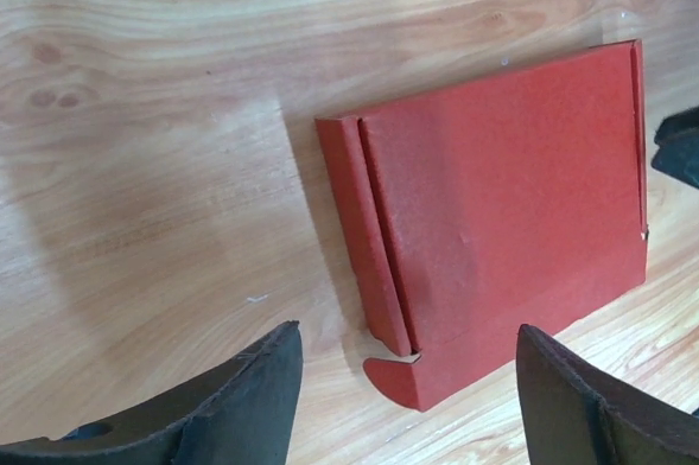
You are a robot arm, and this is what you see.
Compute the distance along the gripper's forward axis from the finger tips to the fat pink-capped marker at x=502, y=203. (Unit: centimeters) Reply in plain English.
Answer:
No fat pink-capped marker in view, so I can't say.
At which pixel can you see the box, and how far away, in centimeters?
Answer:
x=506, y=209, 17.9 centimetres
